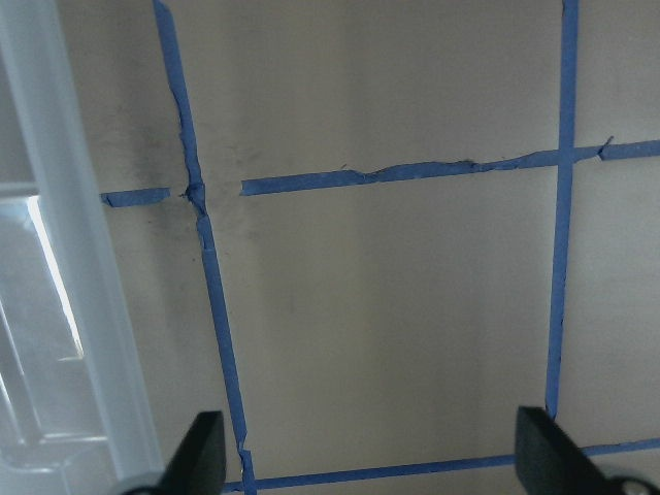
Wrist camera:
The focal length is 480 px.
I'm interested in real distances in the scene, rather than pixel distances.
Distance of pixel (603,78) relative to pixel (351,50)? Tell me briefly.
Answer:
Close to 158 mm.
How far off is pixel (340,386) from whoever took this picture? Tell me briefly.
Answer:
357 mm from the camera.
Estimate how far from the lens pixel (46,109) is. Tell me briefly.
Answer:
288 mm from the camera.
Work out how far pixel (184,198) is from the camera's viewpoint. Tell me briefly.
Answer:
309 mm, roughly.
